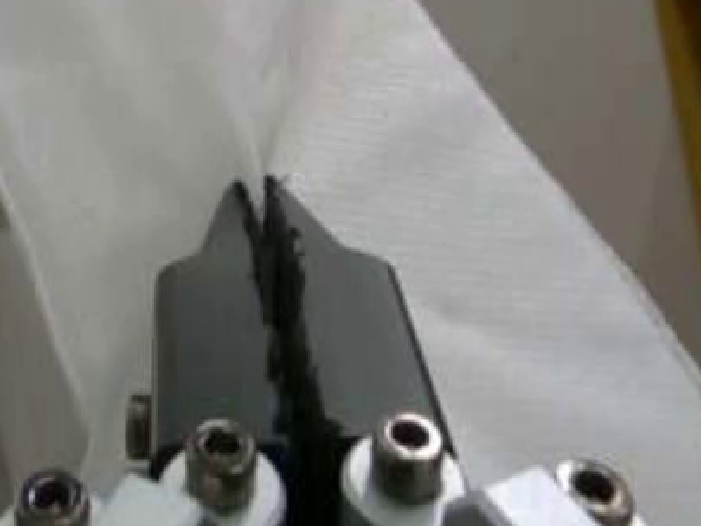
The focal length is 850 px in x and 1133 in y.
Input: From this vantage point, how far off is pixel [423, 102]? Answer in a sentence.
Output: Along the camera's viewing axis, pixel [423, 102] is 17.3 centimetres out.
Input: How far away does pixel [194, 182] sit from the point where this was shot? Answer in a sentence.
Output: Pixel [194, 182] lies at roughly 15.2 centimetres from the camera.
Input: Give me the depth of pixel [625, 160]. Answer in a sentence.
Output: From where the picture was taken, pixel [625, 160] is about 192.1 centimetres away.
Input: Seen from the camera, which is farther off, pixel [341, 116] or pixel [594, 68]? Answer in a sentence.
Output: Comparing pixel [341, 116] with pixel [594, 68], the object at greater depth is pixel [594, 68].
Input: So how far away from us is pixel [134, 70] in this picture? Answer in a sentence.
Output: The scene depth at pixel [134, 70] is 14.9 centimetres.
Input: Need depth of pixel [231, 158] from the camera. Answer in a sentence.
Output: Looking through the camera, pixel [231, 158] is about 15.4 centimetres away.
